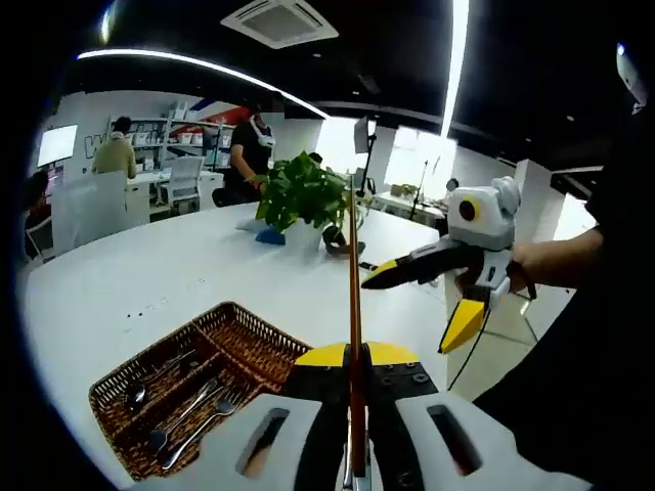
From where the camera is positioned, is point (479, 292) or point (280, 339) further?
point (280, 339)

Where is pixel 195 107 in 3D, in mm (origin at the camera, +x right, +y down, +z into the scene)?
(-3398, -3214, 3094)

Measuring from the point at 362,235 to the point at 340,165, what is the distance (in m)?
4.657

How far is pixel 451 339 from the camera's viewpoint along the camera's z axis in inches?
5.53

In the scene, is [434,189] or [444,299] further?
[434,189]

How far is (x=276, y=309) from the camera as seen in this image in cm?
45.2

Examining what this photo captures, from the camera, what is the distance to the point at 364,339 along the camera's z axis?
427 millimetres

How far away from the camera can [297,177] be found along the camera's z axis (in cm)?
66.5

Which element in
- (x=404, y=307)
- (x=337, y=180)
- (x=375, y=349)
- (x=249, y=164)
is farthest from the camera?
(x=249, y=164)

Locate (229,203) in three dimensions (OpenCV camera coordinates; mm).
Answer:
(-844, -347, 1350)

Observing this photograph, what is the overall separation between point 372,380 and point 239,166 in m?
1.475

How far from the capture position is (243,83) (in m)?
3.460

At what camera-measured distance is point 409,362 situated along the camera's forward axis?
8.2 cm

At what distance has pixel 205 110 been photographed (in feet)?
10.967

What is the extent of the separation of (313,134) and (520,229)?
540.7cm

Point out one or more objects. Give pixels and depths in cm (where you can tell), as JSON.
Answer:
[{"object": "potted plant", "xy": [305, 193], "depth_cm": 61.9}, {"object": "thin brown stick", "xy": [353, 307]}]

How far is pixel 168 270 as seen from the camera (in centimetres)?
44.5

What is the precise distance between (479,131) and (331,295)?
4524mm
